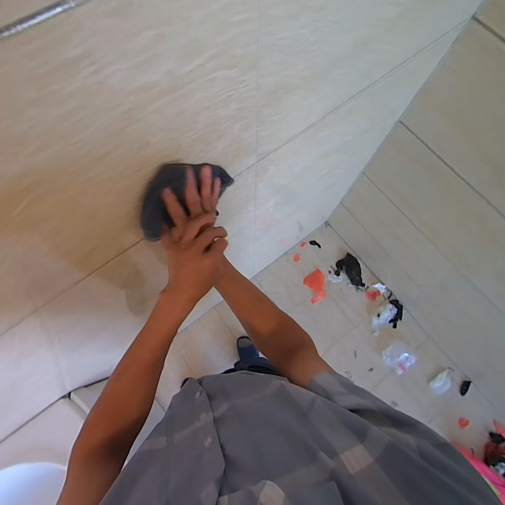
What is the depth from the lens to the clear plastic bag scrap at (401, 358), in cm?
144.5
